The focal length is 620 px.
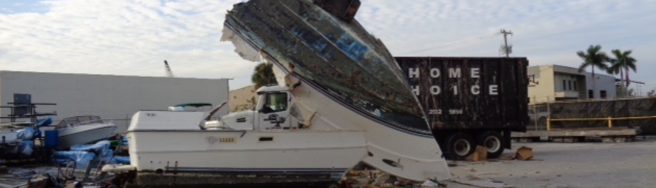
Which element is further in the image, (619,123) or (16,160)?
(619,123)

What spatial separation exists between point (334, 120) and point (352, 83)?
0.68 m

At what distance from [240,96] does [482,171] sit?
37.2 metres

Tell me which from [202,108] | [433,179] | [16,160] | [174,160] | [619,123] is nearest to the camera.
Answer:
[174,160]

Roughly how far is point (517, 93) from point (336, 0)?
35.9 feet

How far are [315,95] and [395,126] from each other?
4.63ft

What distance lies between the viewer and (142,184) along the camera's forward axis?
29.5 feet

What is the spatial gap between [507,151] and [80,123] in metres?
14.6

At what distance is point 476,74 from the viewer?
19.6 m

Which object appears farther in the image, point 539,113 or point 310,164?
point 539,113

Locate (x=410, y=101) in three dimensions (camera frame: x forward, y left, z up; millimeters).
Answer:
(10427, -1392, -120)

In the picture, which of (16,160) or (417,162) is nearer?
(417,162)

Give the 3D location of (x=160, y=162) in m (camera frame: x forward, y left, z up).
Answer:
(8.87, 2.40, -0.97)

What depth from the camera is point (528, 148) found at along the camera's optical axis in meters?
18.8

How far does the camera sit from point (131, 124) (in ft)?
30.0

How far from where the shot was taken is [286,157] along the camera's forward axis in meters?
9.43

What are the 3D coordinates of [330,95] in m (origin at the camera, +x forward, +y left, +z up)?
(10.03, -0.04, -0.02)

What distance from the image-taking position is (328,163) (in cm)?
960

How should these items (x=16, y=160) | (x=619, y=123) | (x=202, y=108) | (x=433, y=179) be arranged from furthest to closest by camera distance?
(x=619, y=123) > (x=16, y=160) > (x=202, y=108) > (x=433, y=179)

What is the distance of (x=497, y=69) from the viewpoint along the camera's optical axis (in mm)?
19787

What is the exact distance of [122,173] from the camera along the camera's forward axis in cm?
919

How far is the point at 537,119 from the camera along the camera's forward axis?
106 feet

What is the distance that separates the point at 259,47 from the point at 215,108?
4.05 feet
